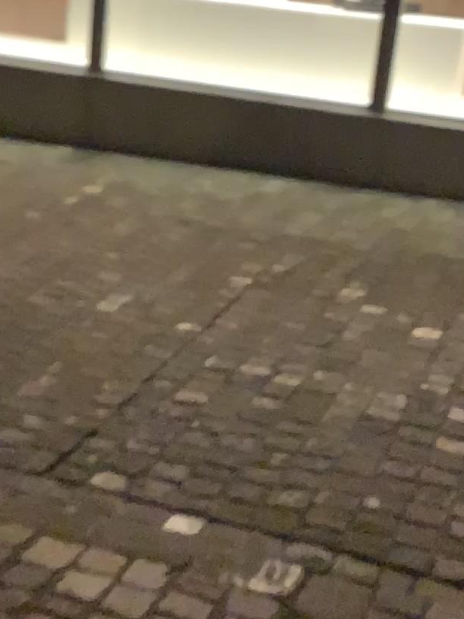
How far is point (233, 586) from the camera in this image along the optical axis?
2596 mm

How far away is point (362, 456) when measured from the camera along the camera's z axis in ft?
10.7

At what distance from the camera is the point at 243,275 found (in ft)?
15.0

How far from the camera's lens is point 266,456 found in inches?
126

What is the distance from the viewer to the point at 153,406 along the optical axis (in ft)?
11.3

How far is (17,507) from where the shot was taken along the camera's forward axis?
111 inches
